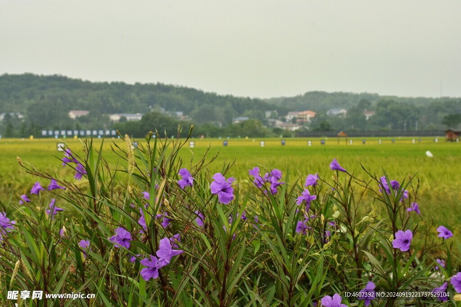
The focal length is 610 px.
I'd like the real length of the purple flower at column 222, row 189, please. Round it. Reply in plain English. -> Taking its longest dimension, the purple flower at column 222, row 189 measures about 0.05 metres.
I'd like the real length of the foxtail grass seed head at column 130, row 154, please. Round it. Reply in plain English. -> Taking its longest dimension, the foxtail grass seed head at column 130, row 154 measures about 0.07 metres.
